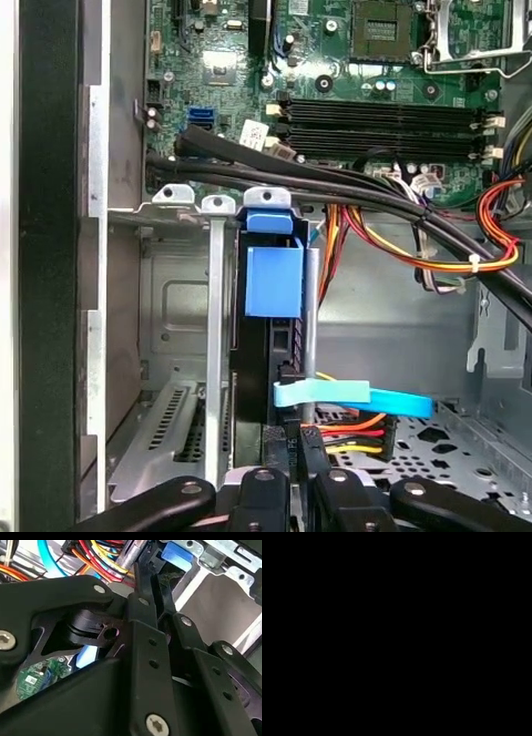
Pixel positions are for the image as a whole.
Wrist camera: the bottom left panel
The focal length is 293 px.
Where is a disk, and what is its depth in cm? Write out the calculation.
Location: (175, 558)
Opposite edges: (164, 548), (192, 564)
Apparent size = √((192 - 164)² + (564 - 548)²) = 32 px
Real size ≈ 1.7 cm
Distance from the camera = focal length · real size / apparent size = 293 · 1.7 / 32 = 15.6 cm
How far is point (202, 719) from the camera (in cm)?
8.0
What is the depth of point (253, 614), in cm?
17.3
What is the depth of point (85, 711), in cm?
6.8
